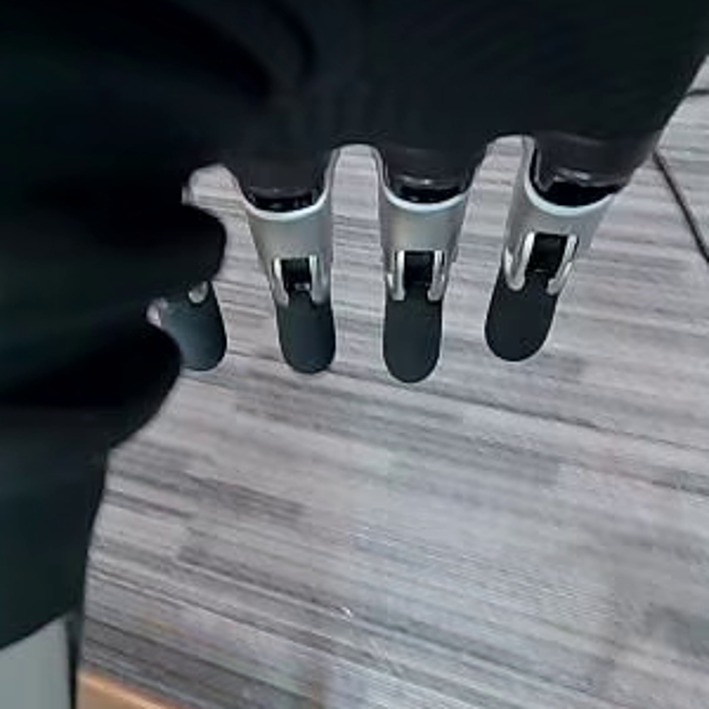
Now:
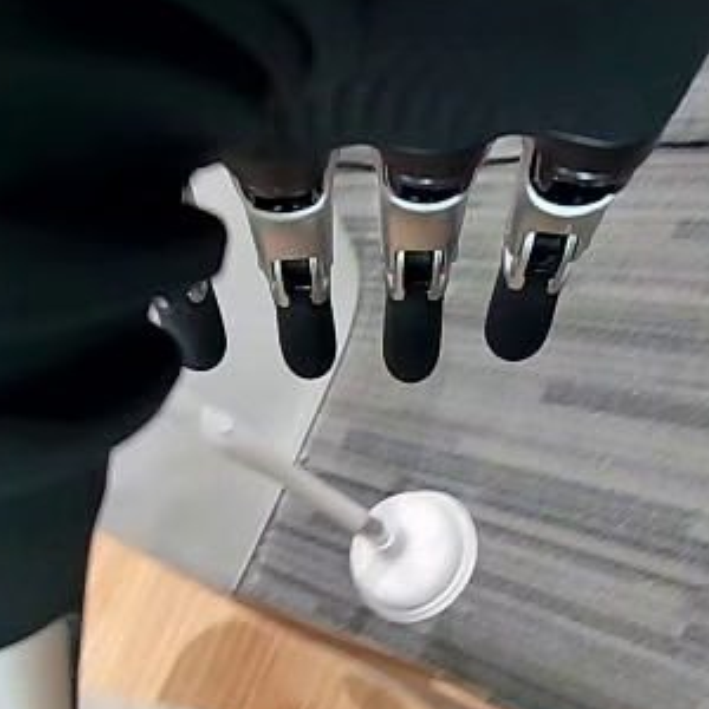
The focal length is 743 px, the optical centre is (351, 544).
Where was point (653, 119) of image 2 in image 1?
on the gripper
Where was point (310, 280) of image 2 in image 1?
on the gripper
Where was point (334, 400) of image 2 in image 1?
out of view
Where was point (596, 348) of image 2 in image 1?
hidden
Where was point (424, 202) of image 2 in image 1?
on the gripper
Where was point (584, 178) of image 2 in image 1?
on the gripper
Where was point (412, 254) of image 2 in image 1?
on the gripper
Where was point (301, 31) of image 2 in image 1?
on the gripper
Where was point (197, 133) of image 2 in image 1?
on the gripper
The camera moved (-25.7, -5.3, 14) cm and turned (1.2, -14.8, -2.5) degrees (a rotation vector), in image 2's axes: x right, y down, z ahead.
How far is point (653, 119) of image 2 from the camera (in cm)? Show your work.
Same point in image 1: it moves with the camera, so can't triangulate
Depth by eye ≈ 9.0 cm
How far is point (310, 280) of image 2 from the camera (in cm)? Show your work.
Same point in image 1: it moves with the camera, so can't triangulate
Depth by eye ≈ 16.0 cm
